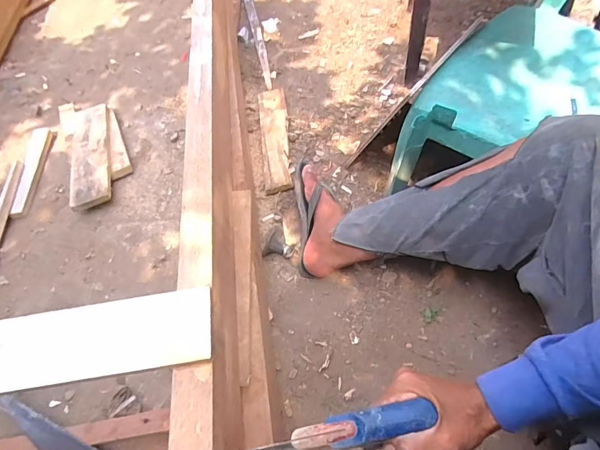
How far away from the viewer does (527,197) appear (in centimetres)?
55.3

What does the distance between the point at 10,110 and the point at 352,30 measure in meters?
1.028

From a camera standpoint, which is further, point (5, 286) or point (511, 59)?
point (5, 286)

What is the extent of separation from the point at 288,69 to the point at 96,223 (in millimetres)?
669

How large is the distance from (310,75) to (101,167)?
60.8 cm

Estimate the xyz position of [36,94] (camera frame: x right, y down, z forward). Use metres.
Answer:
(-0.773, -0.383, 1.168)

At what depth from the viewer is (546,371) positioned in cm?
37.7

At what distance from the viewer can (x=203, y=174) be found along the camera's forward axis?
607 millimetres

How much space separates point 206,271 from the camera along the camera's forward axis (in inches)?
19.87

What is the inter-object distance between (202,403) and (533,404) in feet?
1.080

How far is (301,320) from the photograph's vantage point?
769mm

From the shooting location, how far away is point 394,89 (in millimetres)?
1065

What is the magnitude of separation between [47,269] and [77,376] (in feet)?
1.737

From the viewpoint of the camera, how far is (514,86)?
2.362ft

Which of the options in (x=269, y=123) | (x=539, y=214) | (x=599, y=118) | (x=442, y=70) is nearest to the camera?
(x=599, y=118)

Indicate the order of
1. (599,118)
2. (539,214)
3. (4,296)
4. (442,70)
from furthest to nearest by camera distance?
(4,296)
(442,70)
(539,214)
(599,118)

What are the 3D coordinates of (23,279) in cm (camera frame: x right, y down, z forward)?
(-59.1, 11.7, 85.1)

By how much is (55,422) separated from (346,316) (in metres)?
0.543

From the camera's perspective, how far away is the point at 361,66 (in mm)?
1152

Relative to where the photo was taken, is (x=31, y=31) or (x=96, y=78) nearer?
(x=96, y=78)

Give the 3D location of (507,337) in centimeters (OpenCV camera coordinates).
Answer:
(36.3, 19.7, 69.6)

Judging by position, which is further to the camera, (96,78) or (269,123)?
(96,78)

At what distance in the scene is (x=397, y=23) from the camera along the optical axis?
47.94 inches
